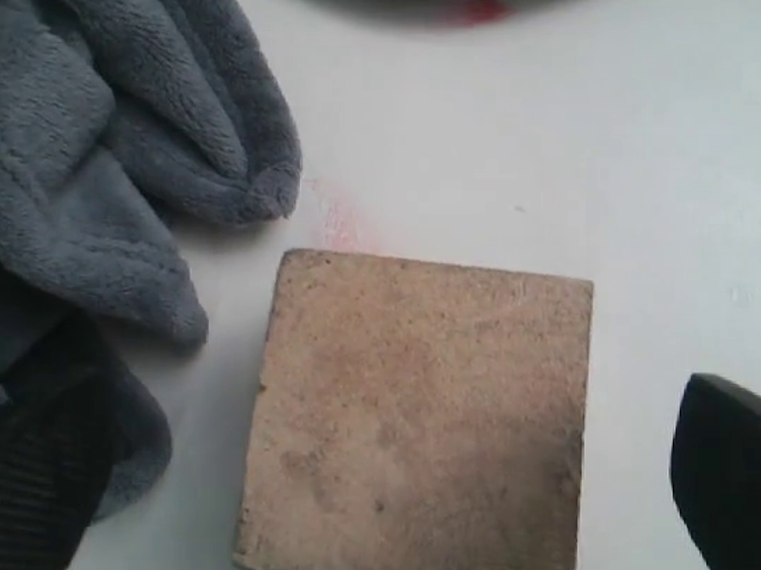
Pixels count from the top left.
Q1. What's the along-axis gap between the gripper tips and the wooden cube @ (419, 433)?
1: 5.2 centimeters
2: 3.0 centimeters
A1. 2

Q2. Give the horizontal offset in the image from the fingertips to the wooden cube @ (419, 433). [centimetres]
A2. Right: 0.7 centimeters.

